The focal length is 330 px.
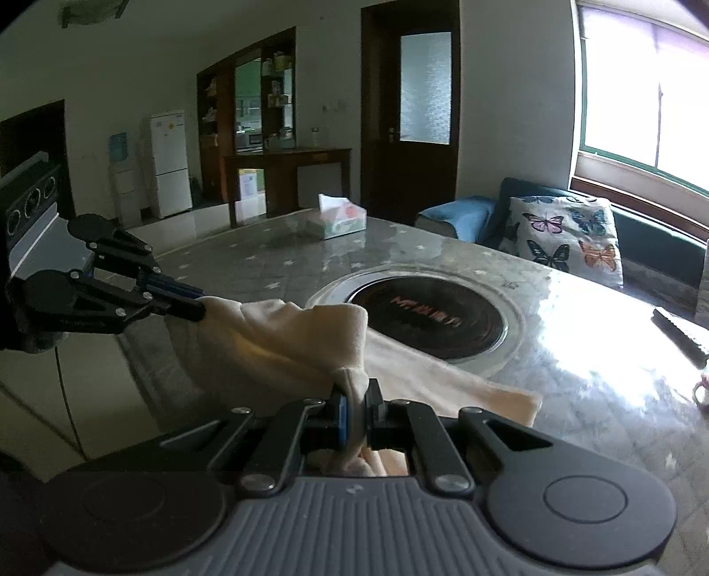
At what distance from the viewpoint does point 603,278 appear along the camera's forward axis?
123.4cm

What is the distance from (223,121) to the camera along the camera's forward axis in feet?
12.48

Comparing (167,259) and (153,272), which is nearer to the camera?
(153,272)

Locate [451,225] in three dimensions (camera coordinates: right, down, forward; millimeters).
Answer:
(428, -370, 1394)

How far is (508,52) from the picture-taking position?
4.656 ft

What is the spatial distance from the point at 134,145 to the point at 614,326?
16.554 ft

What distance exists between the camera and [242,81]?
3614 millimetres

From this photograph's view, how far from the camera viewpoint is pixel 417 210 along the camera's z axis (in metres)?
2.54

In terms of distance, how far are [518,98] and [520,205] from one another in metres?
0.77

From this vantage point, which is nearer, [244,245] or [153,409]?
[153,409]

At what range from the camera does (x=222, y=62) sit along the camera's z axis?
314.8 centimetres

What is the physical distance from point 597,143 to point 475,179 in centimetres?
117.0

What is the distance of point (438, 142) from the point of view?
2.35 metres

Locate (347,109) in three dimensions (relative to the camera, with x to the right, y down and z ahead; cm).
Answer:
(-6.3, -166.4, 239.6)

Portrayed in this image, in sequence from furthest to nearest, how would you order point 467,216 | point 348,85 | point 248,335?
point 348,85 → point 467,216 → point 248,335

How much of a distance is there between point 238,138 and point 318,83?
7.432 ft

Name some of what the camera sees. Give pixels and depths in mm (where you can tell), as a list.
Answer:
- round hotplate (437, 319): 451 mm
- cream cloth (284, 337)
- desk (576, 355): 368 mm

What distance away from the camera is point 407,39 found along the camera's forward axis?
6.645 ft
